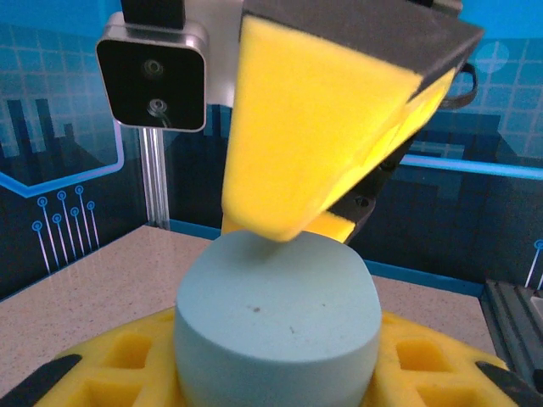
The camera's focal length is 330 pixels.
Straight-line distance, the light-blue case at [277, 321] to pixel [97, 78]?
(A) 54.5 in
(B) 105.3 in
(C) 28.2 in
C
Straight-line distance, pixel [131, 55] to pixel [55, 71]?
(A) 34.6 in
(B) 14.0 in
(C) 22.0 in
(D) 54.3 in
C
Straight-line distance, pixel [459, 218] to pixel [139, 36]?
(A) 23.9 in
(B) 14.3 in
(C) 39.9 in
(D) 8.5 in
A
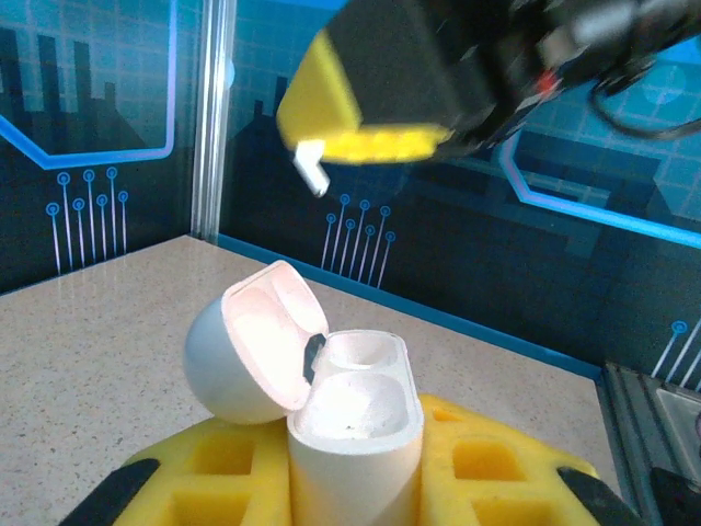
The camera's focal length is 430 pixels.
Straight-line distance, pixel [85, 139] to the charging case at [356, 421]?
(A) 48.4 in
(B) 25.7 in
B
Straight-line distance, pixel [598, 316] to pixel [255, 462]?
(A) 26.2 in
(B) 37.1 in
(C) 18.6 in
A
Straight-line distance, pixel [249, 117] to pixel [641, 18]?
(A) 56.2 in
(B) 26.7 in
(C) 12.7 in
B
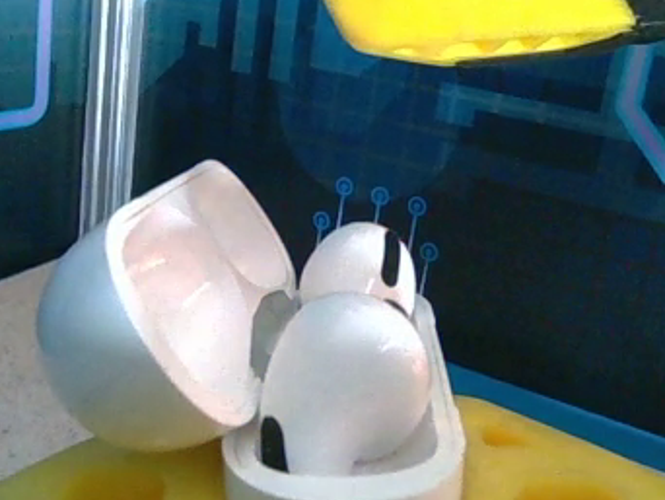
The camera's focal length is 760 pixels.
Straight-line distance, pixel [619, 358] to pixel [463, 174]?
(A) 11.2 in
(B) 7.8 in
B
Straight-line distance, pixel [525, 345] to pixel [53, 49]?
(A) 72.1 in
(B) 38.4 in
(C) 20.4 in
C
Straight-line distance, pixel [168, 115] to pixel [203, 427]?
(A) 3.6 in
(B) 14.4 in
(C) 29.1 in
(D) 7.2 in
C
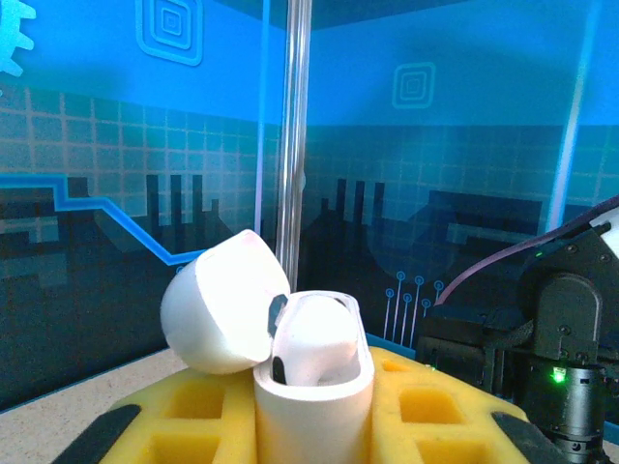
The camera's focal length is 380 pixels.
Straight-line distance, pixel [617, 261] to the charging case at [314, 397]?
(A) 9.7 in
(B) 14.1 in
A
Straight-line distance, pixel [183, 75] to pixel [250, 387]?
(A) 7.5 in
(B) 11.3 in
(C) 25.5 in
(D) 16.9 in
C
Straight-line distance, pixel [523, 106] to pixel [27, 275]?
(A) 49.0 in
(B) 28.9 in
B
